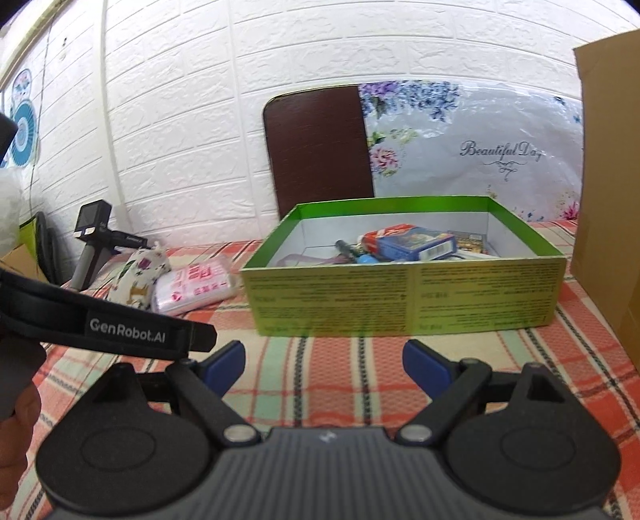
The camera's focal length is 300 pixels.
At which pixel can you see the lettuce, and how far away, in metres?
No lettuce visible.
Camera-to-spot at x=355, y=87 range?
Roughly 0.412 m.
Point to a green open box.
x=404, y=296
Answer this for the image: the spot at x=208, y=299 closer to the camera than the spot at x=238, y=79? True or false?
True.
